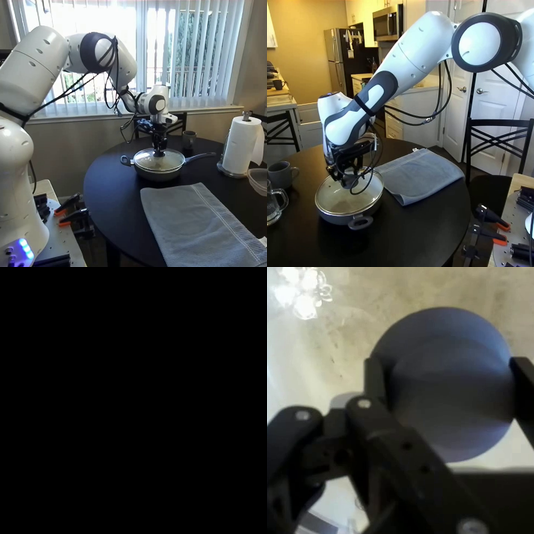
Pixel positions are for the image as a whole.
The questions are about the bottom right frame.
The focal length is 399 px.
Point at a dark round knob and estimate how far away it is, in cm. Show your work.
Location: (452, 404)
Endpoints: (392, 326), (508, 428)
Span in the image = sqrt((508 - 392)**2 + (428 - 326)**2) = 154 px
Actual span ~ 5.9 cm
Distance = focal length * actual span / span in the image = 399 * 5.9 / 154 = 15.3 cm
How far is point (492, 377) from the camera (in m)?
0.146
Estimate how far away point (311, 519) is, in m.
0.233
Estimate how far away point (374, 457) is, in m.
0.099
